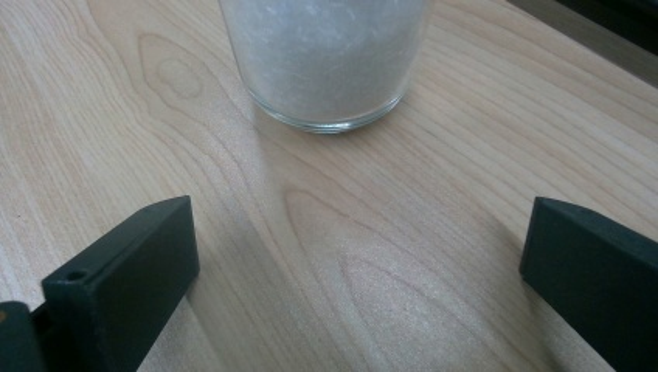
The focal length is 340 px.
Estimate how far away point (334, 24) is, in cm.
6.7
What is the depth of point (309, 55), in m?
0.072
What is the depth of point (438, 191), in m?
0.097
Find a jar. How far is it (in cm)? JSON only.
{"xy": [325, 51], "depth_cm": 7.2}
